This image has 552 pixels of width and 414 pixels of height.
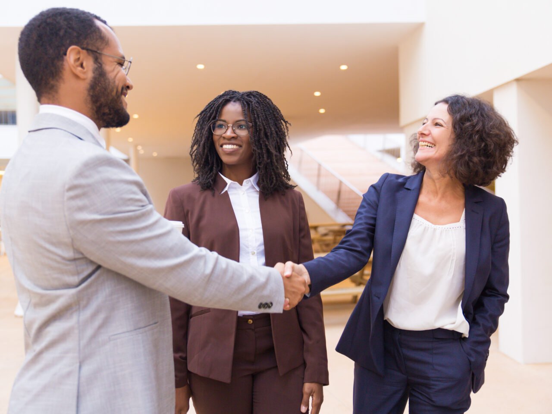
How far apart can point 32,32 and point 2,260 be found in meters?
13.8

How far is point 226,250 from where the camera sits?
5.87 ft

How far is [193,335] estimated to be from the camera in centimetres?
181

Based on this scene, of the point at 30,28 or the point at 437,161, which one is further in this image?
the point at 437,161

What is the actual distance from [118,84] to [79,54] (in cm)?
13

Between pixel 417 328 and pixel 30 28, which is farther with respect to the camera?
pixel 417 328

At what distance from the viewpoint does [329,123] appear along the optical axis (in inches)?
541

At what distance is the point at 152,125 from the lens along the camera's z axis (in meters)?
13.8

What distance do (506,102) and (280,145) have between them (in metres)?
3.14

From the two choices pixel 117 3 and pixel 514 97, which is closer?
pixel 514 97

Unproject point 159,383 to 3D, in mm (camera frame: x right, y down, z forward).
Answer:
(-313, 474, 1304)

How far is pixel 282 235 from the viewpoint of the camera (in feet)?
6.05

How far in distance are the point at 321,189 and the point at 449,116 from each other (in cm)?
1453

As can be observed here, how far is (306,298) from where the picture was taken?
183 centimetres

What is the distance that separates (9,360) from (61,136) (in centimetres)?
438

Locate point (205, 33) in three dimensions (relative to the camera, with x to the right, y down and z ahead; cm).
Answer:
(-88, -215, 602)

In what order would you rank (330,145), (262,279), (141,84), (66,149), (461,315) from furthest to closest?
1. (330,145)
2. (141,84)
3. (461,315)
4. (262,279)
5. (66,149)

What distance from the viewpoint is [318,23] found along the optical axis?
5758mm

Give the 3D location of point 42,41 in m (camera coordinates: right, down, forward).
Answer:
(-0.59, -0.42, 1.22)

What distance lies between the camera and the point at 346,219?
14586 mm

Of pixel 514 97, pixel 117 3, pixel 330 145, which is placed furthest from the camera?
pixel 330 145

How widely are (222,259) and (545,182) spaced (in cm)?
394

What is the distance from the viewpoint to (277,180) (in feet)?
6.36
